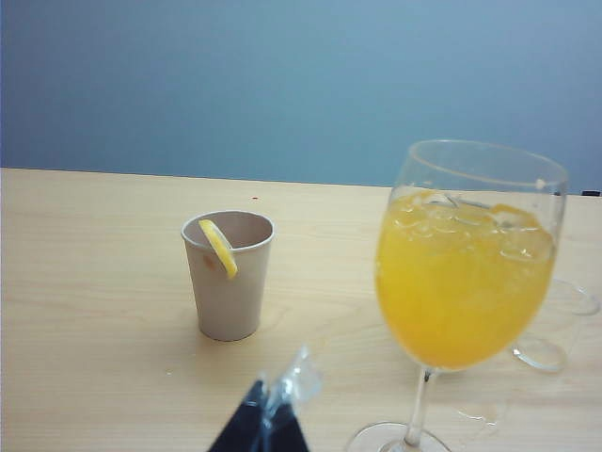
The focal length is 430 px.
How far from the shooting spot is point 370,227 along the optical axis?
0.601 meters

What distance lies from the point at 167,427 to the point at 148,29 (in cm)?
60.2

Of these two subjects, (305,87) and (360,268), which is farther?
(305,87)

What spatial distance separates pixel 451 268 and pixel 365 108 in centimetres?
60.1

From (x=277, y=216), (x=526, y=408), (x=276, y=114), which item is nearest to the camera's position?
(x=526, y=408)

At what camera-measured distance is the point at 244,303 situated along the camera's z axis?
347 millimetres

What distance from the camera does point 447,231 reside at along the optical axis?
0.553ft

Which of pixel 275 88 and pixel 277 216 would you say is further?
pixel 275 88

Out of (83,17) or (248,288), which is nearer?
(248,288)

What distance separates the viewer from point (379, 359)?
358 millimetres

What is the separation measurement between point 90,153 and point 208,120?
21.2 cm

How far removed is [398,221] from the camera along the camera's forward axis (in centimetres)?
18.7

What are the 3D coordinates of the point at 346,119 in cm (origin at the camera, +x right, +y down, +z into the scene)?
(6.4, -18.5, 73.2)

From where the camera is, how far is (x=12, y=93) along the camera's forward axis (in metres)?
0.696

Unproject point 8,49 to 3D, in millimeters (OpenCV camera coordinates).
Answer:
(-468, -277, 664)

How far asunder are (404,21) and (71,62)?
20.88 inches

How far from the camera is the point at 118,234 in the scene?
1.719 feet

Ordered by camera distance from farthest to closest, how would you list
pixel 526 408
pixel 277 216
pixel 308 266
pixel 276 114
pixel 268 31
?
pixel 276 114
pixel 268 31
pixel 277 216
pixel 308 266
pixel 526 408

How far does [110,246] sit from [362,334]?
308 millimetres

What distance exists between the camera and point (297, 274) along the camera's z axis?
470mm

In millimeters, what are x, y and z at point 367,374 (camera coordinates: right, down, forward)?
(46, 117, 341)

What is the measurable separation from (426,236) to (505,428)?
210 mm

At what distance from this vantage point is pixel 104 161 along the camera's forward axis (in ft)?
2.442
